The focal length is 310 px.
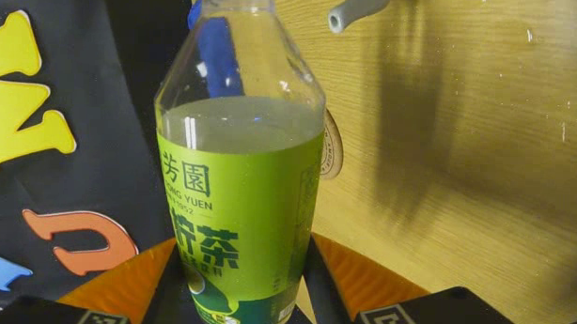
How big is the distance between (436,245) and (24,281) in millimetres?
1082

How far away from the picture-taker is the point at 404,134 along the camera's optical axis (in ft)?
0.747

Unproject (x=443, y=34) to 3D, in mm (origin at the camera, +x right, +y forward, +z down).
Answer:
(102, 153, -84)

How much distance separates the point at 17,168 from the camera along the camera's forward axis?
457 millimetres

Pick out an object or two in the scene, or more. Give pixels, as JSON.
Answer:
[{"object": "water bottle", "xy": [240, 149]}]

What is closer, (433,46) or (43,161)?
(433,46)

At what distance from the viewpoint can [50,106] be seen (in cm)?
43.2

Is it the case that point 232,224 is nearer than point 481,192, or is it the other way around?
point 232,224

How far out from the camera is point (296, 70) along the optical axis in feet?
0.300

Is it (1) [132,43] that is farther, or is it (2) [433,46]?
(1) [132,43]

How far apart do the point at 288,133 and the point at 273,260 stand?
55 mm

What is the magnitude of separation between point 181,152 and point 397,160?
20.6 centimetres

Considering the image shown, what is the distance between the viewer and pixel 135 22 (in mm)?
433

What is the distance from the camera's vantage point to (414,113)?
0.209 meters

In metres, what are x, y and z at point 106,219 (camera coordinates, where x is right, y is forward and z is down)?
(-0.420, 0.602, 0.174)

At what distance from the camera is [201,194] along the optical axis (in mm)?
89

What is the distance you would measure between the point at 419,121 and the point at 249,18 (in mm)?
167

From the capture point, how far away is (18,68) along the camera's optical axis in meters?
0.360
